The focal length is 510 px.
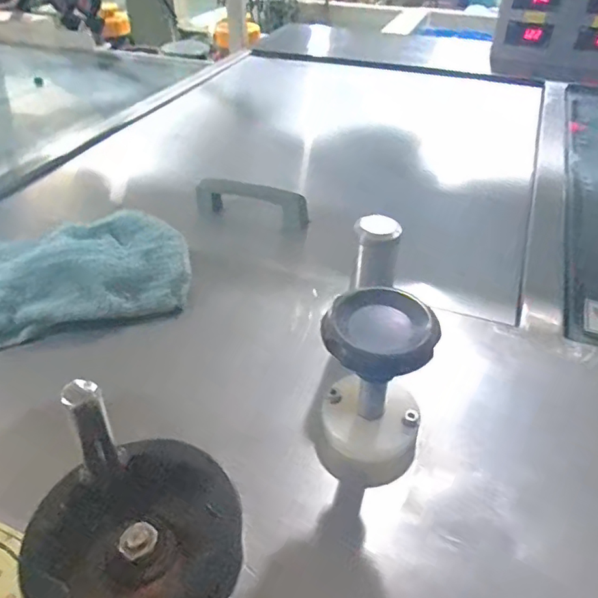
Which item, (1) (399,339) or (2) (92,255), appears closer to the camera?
(1) (399,339)

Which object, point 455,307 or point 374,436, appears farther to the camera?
point 455,307

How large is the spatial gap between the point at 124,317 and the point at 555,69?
3.610ft

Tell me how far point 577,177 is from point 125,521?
73.6cm

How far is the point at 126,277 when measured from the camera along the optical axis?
486 mm

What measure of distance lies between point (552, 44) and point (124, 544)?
125.3 centimetres

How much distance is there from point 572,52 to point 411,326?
106.1 centimetres

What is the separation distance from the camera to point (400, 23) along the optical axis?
253.9 cm

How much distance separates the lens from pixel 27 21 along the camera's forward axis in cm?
148.7

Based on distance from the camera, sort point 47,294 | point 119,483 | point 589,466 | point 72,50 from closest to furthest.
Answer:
point 119,483
point 589,466
point 47,294
point 72,50

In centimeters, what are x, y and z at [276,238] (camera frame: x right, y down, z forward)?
(-2.8, -7.6, 64.7)

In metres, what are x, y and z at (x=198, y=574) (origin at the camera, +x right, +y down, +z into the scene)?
(-0.046, 0.126, 0.236)

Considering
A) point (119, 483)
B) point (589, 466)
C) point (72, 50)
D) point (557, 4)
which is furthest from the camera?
point (72, 50)

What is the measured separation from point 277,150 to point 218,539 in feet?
4.15

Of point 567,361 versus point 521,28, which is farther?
point 521,28

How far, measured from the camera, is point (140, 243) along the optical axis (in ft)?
1.66

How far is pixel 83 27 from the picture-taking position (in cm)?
143.2

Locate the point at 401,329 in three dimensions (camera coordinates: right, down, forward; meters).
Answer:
(0.066, 0.020, 0.332)

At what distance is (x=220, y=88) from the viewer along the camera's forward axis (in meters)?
1.23

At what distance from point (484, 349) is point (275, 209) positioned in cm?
30.7

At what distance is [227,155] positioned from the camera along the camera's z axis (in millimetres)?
1390

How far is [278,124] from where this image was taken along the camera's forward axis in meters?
1.35

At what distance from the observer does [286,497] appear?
1.419ft
